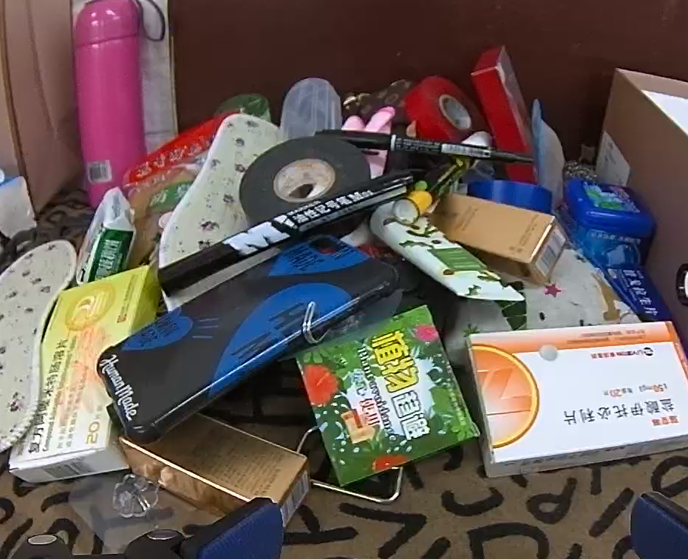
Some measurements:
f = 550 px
Locate a black marker with one point.
[282, 234]

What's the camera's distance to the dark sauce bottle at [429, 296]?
Not in the image

Depth check: which is nearer the camera, the spot at [411, 171] or the spot at [334, 17]?
The spot at [411, 171]

From the camera, how far is the green box?
~222 mm

The white-and-orange medicine box is less than 300 mm from camera, true? Write 1 for yes and 0 for no.
1

Does the spot at [22, 292] or the spot at [237, 401] sit farther from the camera?
The spot at [22, 292]

phone case visible? Write 1 for yes and 0 for no.
1

